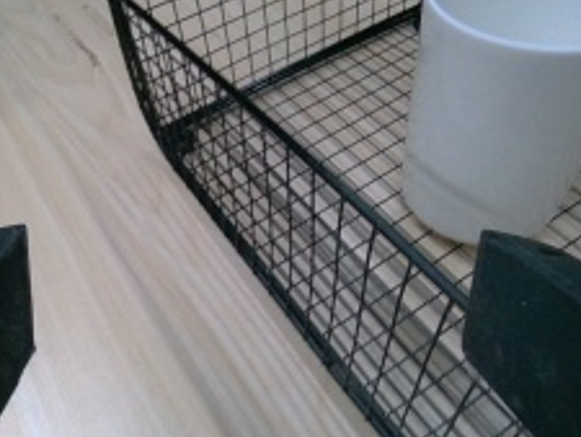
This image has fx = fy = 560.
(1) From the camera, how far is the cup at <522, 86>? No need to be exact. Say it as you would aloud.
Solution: nineteen centimetres
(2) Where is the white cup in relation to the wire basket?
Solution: The white cup is inside the wire basket.
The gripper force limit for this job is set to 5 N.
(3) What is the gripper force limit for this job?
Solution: The gripper force limit is 5 N.
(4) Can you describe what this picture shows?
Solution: A white cup sits in a black wire mesh basket on a light wood-grain surface, with dark gripper fingers at the left and right edges.
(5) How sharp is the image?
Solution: Slightly blurry and low resolution.
